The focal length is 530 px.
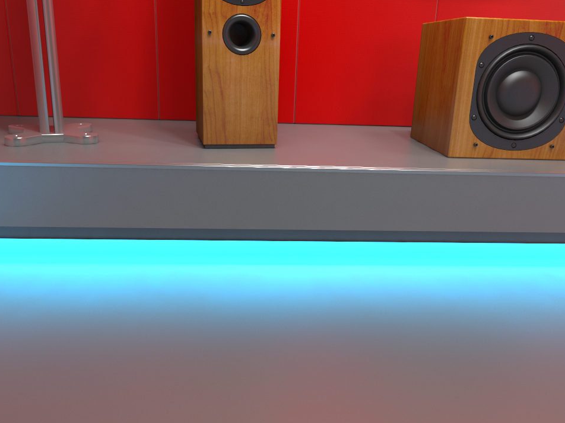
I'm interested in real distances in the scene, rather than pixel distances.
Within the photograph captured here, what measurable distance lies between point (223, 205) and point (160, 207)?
0.15 meters

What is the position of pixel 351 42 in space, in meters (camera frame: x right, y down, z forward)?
(0.25, -0.61, 1.91)

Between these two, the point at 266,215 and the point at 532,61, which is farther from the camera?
the point at 532,61

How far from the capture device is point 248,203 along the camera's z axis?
1.24 m

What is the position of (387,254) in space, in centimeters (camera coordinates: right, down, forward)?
(28, 12, 141)

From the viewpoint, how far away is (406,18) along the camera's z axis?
1897 millimetres

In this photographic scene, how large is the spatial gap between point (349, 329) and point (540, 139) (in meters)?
0.82

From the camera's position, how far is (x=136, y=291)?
1.14 meters

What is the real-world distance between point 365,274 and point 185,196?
470 mm

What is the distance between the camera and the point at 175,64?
1.89m

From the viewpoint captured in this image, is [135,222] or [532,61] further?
[532,61]

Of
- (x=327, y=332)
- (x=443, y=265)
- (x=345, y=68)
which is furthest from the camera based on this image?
(x=345, y=68)

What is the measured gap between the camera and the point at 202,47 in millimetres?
1345

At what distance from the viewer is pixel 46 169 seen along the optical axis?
1189 mm

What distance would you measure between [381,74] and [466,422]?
4.73ft

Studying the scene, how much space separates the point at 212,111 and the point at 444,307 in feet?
2.50

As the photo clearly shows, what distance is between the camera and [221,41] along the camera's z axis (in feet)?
4.43

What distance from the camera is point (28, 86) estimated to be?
1883mm

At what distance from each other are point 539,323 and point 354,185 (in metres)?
0.49

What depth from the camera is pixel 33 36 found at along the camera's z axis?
1366 mm

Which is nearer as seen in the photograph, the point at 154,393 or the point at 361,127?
the point at 154,393

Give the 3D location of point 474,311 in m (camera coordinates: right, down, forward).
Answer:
(0.40, 0.21, 1.10)

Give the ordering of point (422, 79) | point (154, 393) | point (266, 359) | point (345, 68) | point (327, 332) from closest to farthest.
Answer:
point (154, 393)
point (266, 359)
point (327, 332)
point (422, 79)
point (345, 68)
